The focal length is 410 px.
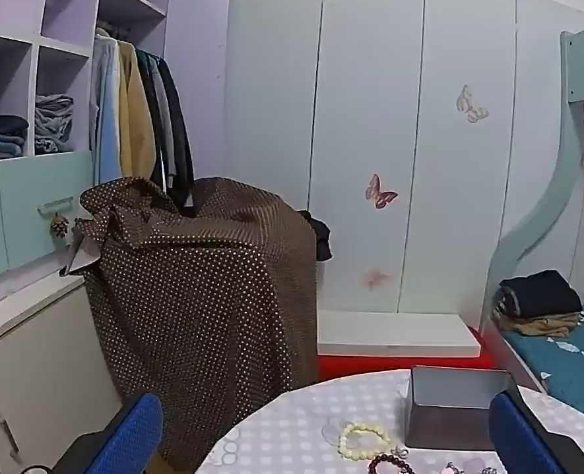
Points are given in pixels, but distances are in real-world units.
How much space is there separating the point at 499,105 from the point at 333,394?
53.79 inches

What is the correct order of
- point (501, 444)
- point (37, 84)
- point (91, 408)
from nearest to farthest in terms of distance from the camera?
1. point (501, 444)
2. point (91, 408)
3. point (37, 84)

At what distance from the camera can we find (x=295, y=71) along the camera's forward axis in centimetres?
146.9

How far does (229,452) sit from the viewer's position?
42.7cm

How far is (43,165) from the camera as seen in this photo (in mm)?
817

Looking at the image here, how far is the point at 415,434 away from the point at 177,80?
4.703 feet

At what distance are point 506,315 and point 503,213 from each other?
0.42m

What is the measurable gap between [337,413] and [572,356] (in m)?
1.08

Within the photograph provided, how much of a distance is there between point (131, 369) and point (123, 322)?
0.451 feet

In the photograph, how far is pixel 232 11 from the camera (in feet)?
4.69

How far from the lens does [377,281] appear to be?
5.272ft

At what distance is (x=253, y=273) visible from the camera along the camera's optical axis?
0.84m

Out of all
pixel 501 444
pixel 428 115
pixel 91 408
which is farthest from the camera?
pixel 428 115

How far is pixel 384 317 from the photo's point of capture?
1577mm

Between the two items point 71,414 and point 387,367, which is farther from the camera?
point 387,367

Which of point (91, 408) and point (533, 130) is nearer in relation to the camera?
point (91, 408)

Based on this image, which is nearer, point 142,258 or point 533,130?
point 142,258

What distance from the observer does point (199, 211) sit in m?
1.40

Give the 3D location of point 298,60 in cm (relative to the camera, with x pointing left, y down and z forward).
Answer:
(-1.5, -68.2, 145.8)

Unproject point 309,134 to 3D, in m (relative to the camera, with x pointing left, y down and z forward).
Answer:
(-0.061, -0.394, 1.516)

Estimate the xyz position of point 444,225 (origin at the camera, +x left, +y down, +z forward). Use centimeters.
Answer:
(-60.0, -5.5, 152.6)

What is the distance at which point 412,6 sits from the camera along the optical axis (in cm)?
136.0

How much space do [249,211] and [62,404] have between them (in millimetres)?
724
